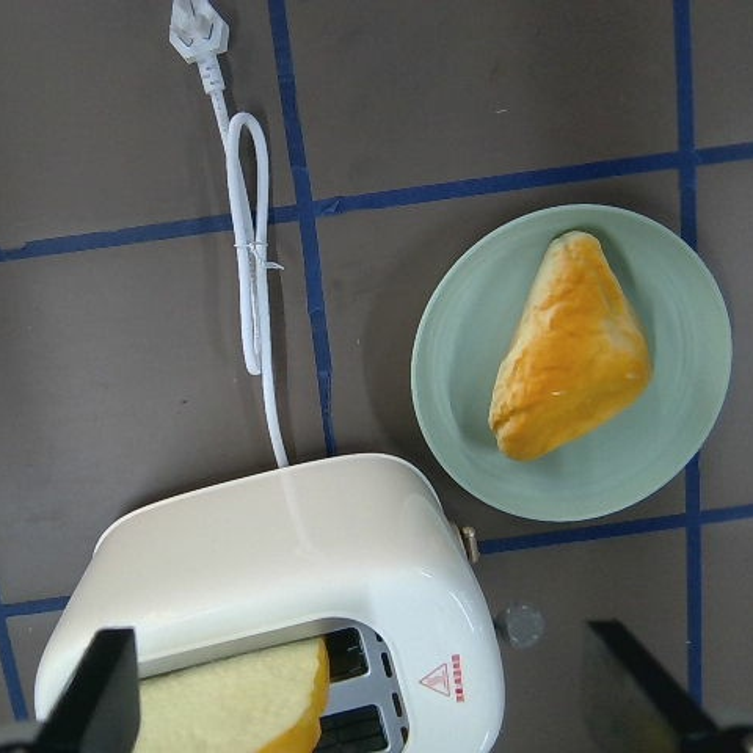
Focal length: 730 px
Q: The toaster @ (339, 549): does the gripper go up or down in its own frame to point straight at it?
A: Down
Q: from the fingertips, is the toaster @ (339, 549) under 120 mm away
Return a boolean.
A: False
